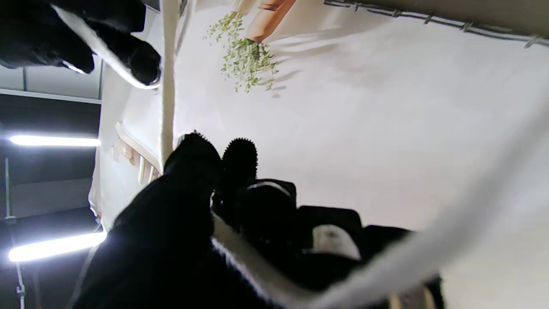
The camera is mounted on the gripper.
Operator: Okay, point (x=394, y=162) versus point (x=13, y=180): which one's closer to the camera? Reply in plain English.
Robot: point (x=394, y=162)
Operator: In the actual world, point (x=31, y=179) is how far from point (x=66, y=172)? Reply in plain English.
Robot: The distance is about 0.35 m.
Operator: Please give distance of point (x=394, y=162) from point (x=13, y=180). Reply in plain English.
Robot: Approximately 3.76 m.
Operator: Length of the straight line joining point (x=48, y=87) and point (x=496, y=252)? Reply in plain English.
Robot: Estimated: 3.92 m.
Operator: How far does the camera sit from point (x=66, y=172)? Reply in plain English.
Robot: About 3.03 m.
